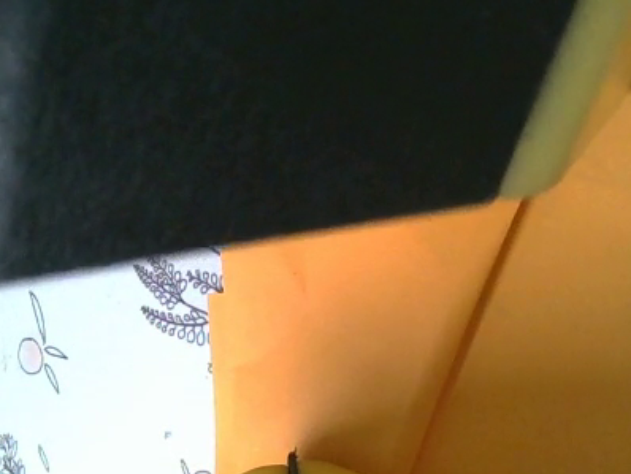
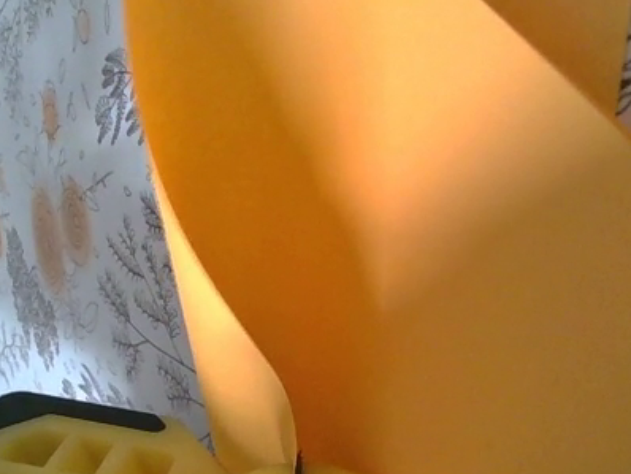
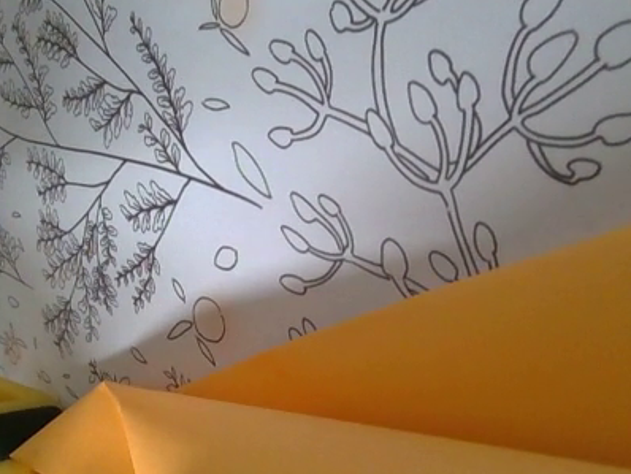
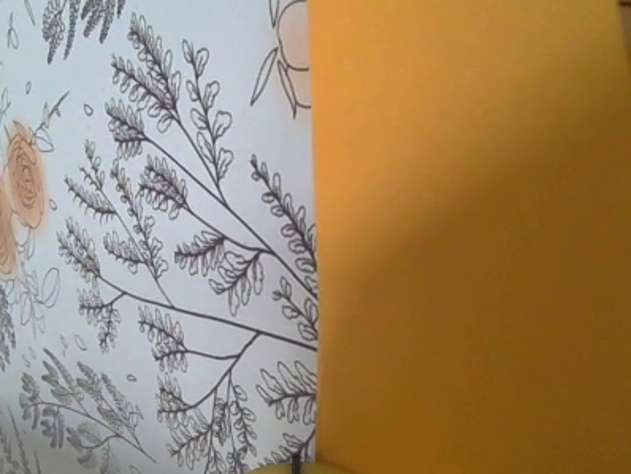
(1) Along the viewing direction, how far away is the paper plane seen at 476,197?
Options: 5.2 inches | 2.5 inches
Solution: 2.5 inches
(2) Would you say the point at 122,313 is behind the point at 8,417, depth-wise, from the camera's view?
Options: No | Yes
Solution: No
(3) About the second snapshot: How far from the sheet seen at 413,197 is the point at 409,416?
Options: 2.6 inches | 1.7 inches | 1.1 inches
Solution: 1.1 inches
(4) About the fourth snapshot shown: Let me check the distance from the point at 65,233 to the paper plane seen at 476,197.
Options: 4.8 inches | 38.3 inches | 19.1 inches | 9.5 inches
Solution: 4.8 inches
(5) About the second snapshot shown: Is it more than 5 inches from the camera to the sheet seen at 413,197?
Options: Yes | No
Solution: No
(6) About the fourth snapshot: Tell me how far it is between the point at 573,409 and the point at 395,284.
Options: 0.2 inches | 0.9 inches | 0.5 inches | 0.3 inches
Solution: 0.9 inches
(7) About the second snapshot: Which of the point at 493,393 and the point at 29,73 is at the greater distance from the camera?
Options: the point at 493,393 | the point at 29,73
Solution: the point at 29,73
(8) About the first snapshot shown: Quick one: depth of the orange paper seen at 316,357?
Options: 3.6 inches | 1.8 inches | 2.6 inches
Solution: 3.6 inches
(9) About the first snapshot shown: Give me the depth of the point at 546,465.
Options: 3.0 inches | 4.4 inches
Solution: 3.0 inches
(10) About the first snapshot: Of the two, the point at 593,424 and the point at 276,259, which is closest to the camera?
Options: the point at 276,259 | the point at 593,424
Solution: the point at 593,424
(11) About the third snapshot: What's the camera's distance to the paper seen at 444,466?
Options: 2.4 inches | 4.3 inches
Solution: 2.4 inches
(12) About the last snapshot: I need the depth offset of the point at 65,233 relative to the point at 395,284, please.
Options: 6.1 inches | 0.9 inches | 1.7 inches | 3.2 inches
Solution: 3.2 inches
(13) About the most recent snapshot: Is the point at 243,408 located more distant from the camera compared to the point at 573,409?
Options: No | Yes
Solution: Yes
